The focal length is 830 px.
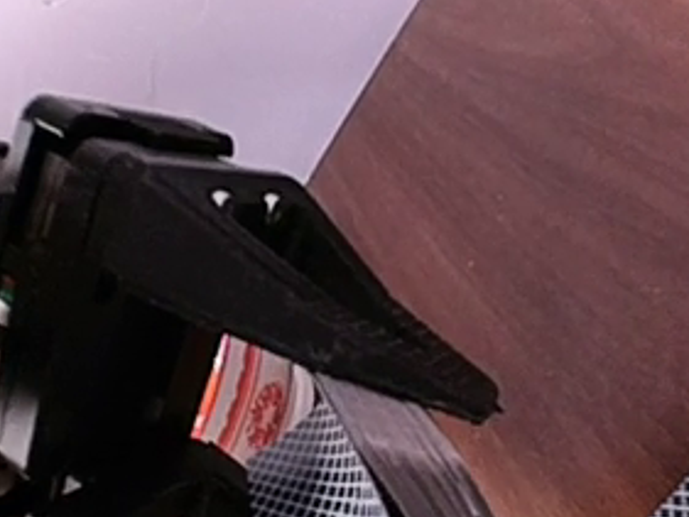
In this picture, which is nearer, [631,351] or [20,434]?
[20,434]

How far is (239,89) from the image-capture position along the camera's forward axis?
503 millimetres

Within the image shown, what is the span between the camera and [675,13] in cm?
25.1

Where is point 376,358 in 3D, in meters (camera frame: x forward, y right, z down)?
(0.146, 0.006, 0.018)

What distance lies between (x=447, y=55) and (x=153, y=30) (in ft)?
0.635

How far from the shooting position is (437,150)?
34.9cm

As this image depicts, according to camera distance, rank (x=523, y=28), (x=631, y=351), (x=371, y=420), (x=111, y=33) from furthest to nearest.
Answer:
1. (x=111, y=33)
2. (x=523, y=28)
3. (x=631, y=351)
4. (x=371, y=420)

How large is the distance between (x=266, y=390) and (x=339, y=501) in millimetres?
194

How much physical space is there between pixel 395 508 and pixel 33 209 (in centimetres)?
9.0

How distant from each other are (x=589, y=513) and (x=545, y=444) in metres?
0.028

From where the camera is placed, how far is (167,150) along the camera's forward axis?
0.175 meters

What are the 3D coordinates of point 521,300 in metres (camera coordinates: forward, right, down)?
(0.265, 0.057, 0.013)

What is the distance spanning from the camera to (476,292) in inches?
11.28

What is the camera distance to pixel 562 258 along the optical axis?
255 mm

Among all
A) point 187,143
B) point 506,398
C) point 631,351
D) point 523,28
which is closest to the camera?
point 187,143

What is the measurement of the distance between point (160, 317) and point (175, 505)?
0.150 feet

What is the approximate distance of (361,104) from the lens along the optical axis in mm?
438

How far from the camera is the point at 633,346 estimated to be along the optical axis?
0.707 feet

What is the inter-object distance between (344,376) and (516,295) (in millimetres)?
134

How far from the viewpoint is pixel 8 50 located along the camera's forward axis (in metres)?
0.462

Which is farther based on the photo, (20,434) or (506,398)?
(506,398)

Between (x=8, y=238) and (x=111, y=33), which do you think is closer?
(x=8, y=238)

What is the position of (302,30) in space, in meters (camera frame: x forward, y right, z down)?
(0.492, -0.027, -0.138)
